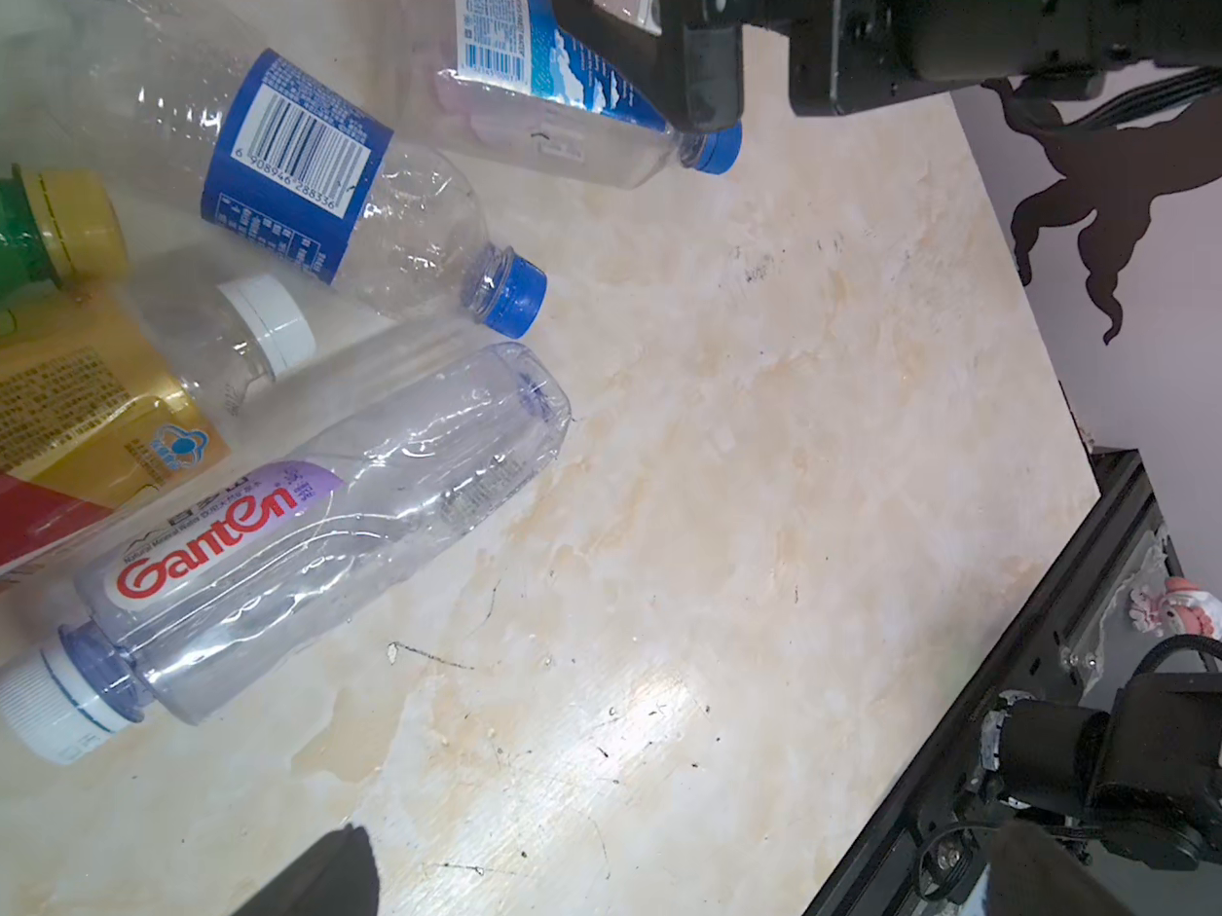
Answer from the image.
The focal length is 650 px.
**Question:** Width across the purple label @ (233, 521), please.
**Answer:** approximately 2 centimetres

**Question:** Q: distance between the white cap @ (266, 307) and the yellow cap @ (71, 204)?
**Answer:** approximately 5 centimetres

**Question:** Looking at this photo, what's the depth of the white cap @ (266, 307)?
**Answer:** approximately 21 centimetres

